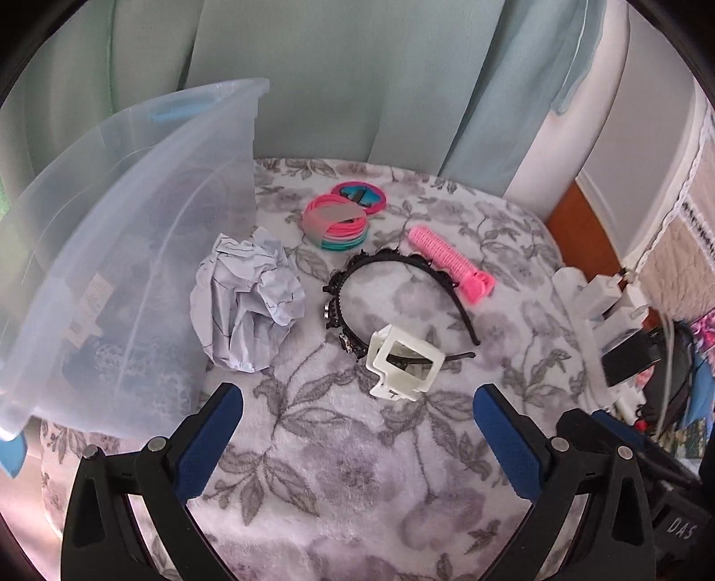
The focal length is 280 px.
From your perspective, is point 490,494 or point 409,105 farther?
point 409,105

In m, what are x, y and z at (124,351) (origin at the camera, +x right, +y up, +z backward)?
(-0.103, -0.020, -0.088)

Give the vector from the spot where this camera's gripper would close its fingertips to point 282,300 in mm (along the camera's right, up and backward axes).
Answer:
(-45, 39, -33)

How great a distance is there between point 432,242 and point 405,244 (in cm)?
3.3

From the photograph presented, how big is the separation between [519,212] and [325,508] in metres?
0.482

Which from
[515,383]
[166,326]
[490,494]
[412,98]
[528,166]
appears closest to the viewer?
[166,326]

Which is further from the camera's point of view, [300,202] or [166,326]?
[300,202]

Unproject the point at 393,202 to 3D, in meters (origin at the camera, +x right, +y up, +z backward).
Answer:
(0.049, 0.136, -0.339)

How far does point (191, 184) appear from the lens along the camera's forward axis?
0.121 m

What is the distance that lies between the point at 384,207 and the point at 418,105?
14.5 centimetres

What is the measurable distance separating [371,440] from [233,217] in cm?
21.5

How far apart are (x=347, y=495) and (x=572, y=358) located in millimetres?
275

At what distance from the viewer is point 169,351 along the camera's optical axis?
13.7 cm

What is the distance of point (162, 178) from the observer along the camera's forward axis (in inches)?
3.36

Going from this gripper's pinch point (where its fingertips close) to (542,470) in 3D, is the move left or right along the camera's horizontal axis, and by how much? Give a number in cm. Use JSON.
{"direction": "right", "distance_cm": 5.1}

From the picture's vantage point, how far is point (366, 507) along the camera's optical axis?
0.493 ft

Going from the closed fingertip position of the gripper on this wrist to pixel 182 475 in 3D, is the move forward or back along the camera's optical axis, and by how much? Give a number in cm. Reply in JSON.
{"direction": "back", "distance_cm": 7.6}

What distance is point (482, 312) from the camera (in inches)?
10.04

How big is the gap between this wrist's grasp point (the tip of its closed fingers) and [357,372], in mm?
80

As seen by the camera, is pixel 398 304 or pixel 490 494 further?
pixel 398 304

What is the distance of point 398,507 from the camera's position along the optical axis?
152 millimetres

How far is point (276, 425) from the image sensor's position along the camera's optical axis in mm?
177

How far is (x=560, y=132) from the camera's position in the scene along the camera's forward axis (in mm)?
274

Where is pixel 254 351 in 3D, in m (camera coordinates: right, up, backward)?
(-0.065, -0.028, -0.166)

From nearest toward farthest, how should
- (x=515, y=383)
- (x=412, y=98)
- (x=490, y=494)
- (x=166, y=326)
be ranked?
(x=166, y=326), (x=490, y=494), (x=515, y=383), (x=412, y=98)

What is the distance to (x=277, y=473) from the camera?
158 mm

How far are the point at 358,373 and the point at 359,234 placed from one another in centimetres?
14.3
